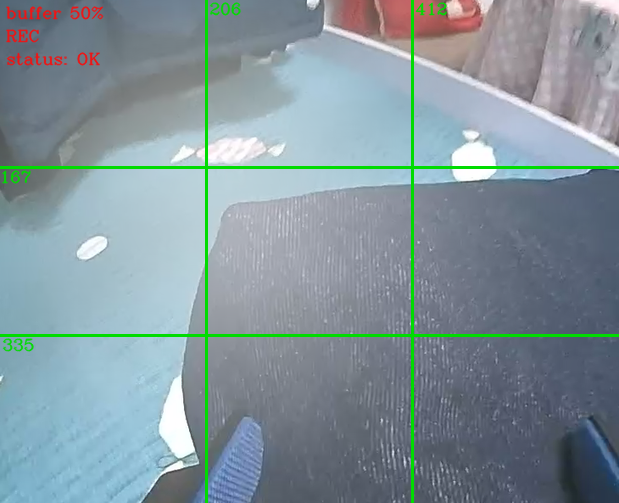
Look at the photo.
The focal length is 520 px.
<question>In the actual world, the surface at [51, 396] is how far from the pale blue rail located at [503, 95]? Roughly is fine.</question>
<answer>704 mm</answer>
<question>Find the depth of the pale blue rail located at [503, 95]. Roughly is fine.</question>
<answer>700 mm</answer>
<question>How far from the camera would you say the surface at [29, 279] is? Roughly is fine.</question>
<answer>609 mm</answer>
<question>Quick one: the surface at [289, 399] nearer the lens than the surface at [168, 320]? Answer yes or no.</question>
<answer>Yes</answer>
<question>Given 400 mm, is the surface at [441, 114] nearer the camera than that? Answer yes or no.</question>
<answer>No</answer>
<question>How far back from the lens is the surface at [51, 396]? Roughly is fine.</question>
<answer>480 mm</answer>
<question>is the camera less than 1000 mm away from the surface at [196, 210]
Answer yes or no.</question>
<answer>Yes</answer>
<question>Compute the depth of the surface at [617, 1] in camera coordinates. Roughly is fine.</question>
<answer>552 mm</answer>
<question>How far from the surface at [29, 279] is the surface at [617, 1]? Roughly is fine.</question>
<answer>858 mm</answer>
